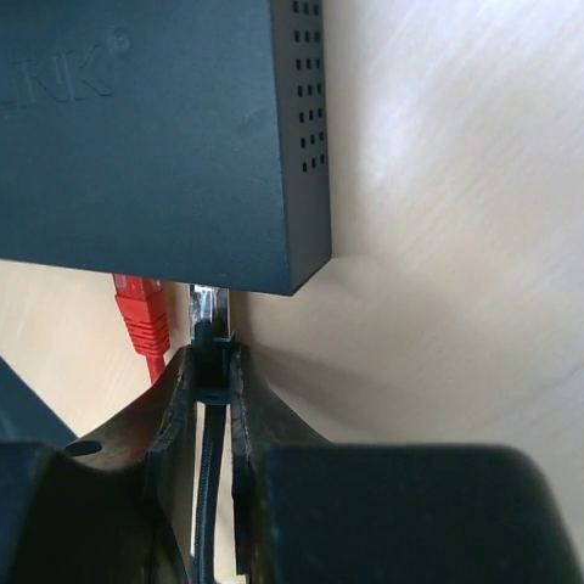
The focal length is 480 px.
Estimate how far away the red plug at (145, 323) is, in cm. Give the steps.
Physical span ≈ 1.3 cm
Opposite edges: (128, 330), (166, 315)
Span in pixels = √((166 − 128)² + (330 − 315)²) = 41 px
Distance from the camera = focal length × physical span / span in pixels = 480 × 1.3 / 41 = 15.2 cm
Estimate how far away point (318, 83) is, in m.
0.100
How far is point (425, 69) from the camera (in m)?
0.094
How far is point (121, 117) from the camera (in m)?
0.104
